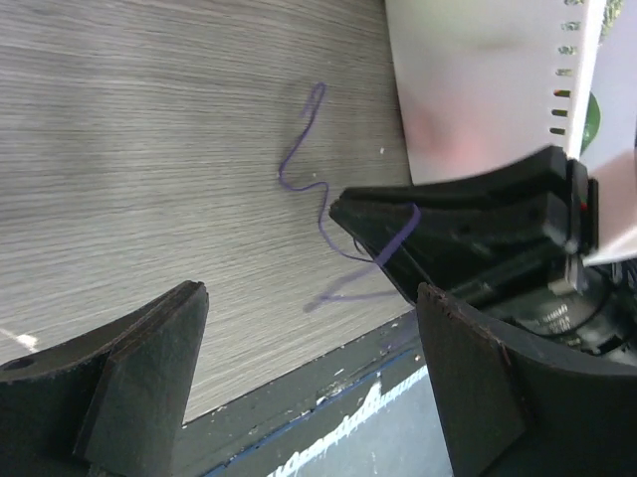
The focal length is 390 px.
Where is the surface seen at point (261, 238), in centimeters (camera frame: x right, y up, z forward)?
(-4.0, 0.1, 27.2)

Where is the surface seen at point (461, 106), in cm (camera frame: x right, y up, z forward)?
(9.6, 9.0, 26.2)

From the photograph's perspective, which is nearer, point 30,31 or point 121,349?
point 121,349

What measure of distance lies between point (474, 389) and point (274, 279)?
211mm

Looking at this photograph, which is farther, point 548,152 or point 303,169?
point 303,169

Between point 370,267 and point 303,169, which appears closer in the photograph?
point 303,169

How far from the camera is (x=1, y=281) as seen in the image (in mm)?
173

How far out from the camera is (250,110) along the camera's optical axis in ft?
0.77

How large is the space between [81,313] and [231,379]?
12.7cm

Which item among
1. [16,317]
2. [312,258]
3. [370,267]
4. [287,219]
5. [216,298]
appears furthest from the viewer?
[370,267]

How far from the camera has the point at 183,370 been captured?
0.12 m

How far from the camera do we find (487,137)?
25.7cm

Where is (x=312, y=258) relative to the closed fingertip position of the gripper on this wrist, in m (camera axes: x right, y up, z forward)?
(-0.003, 0.004, 0.166)

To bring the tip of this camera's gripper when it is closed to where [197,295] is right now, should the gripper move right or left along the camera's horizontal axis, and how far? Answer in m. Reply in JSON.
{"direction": "left", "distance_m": 0.039}

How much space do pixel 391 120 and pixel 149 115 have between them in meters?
0.21

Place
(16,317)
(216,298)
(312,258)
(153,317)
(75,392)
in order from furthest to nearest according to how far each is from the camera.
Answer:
(312,258) → (216,298) → (16,317) → (153,317) → (75,392)

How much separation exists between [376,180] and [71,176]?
23.5cm

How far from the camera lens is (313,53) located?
25.5 centimetres

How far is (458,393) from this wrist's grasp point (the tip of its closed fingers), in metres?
0.07

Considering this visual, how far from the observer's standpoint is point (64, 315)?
7.71 inches

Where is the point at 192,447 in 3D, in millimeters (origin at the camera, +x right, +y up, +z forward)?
(-93, -153, 285)

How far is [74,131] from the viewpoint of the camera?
175 millimetres

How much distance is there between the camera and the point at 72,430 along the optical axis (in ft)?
0.21

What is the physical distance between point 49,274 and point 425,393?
533mm

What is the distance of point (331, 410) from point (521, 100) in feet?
1.09

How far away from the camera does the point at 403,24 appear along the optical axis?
26.6 centimetres

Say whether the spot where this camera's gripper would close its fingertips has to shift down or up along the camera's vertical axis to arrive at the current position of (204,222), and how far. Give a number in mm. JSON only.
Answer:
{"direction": "up", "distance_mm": 30}
